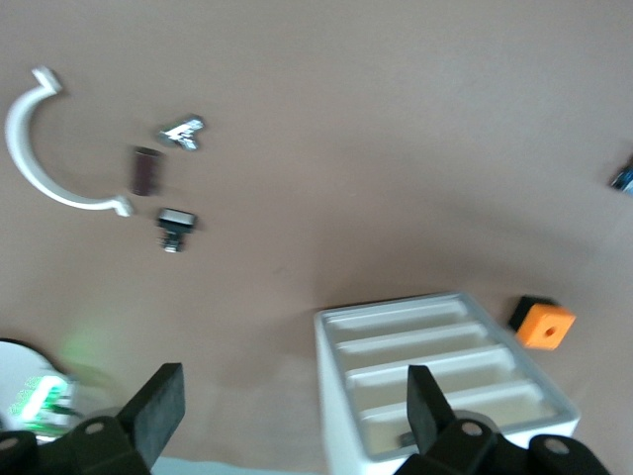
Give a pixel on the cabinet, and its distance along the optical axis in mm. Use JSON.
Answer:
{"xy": [340, 395], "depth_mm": 527}

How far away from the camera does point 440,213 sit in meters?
0.642

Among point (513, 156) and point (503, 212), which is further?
point (503, 212)

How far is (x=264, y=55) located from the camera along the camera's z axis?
1.623 ft

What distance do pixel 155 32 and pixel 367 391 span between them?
0.547m

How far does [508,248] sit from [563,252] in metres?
0.119

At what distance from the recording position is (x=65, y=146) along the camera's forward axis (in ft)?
1.660

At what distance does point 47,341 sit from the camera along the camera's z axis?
2.078 ft

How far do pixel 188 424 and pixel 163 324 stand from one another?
0.833 feet

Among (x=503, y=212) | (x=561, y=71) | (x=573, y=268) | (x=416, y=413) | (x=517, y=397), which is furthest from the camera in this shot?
(x=573, y=268)

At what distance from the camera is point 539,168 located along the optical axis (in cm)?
63.3

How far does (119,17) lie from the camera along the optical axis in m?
0.452

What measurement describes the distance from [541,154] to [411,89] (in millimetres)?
255

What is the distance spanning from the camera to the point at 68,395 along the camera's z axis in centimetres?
67.9

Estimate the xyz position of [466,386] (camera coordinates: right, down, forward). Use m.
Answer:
(0.213, 0.211, 0.554)

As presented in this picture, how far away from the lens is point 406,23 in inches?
19.82

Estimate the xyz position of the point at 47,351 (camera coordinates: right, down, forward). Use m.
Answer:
(-0.459, 0.186, 0.642)

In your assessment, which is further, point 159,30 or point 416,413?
point 159,30
